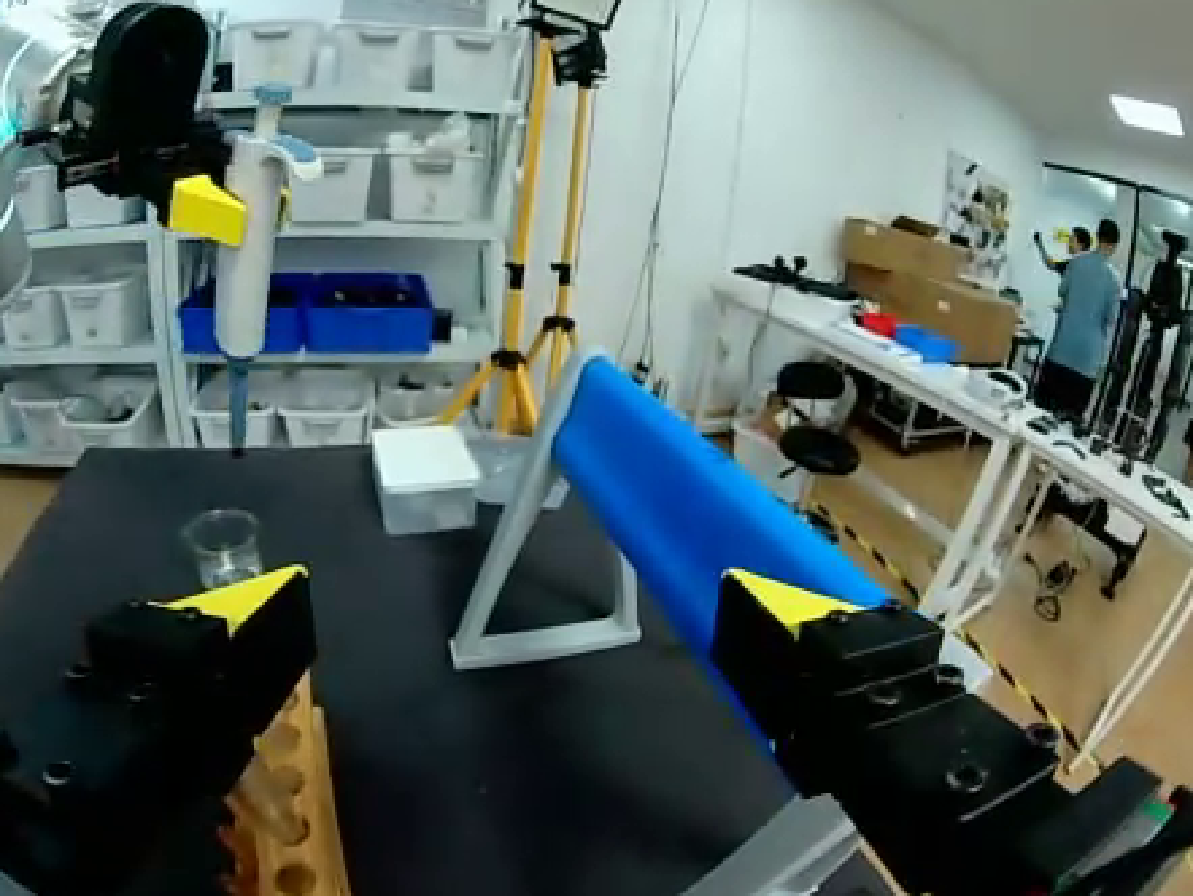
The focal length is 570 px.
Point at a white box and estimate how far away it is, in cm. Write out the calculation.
Pixel: (427, 473)
Edge pixels: (377, 484), (479, 477)
Size in the image = √((479 − 377)² + (484 − 477)²) = 102 px
Actual size ≈ 10.8 cm
Distance from the camera = focal length × actual size ÷ size in the image = 570 × 10.8 ÷ 102 = 60.4 cm
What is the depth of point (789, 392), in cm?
191.9
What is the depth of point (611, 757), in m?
0.344
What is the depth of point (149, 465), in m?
0.639
